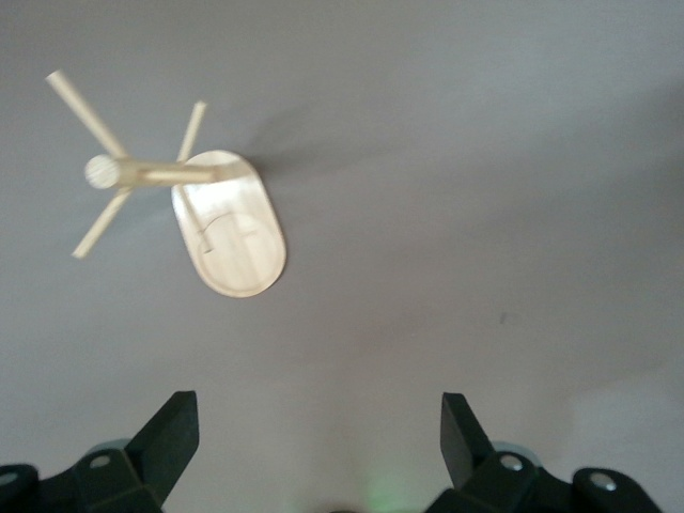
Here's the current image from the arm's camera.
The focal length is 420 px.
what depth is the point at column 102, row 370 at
Approximately 658 mm.
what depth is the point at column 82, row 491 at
Approximately 95 mm.
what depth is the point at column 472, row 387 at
Approximately 681 mm.
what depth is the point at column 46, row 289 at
Approximately 630 mm.
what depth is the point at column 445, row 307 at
Approximately 652 mm.
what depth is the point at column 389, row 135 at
Approximately 598 mm.
